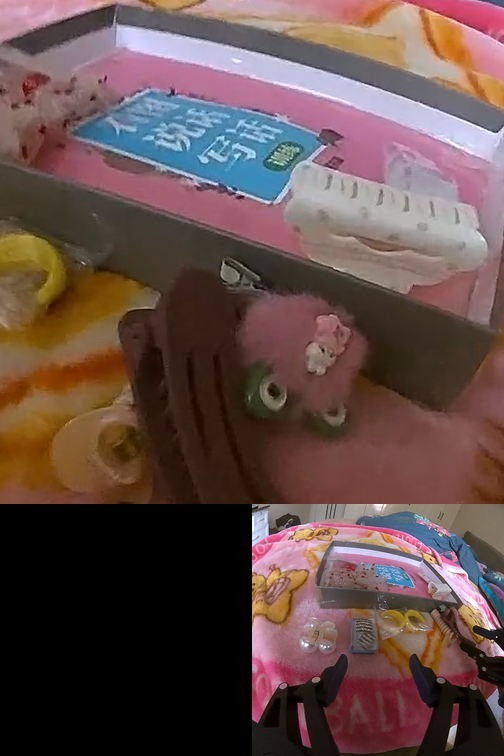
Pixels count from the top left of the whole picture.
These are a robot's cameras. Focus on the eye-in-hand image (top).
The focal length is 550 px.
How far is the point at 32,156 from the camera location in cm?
22.7

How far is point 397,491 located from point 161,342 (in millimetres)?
81

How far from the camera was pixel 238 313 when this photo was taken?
5.94 inches

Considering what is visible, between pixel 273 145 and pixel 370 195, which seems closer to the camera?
pixel 370 195

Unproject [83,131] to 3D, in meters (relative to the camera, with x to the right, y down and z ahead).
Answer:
(-0.091, -0.068, 0.283)

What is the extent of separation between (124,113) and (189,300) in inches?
7.75

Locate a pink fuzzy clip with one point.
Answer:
(299, 351)

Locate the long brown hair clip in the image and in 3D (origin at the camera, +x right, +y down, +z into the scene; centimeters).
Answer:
(246, 488), at (-0.2, 5.8, 12.6)

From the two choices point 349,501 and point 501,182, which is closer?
point 349,501

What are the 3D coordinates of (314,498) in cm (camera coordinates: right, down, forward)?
(1.7, 6.8, 13.8)

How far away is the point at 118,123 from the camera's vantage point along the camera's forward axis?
29.2 cm

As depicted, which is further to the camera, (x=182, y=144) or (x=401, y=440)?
(x=182, y=144)

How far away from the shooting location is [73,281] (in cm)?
19.5

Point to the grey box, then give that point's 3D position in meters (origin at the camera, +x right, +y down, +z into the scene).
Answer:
[157,232], at (-0.031, -0.007, 0.178)

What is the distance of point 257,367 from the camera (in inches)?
5.64

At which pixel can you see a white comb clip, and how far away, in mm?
[387, 223], 190 mm

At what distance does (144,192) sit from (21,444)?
0.443 feet

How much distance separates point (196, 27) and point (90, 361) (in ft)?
0.958

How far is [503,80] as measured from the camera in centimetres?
46.7

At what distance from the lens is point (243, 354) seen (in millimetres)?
145

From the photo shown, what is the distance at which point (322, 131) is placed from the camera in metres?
0.320
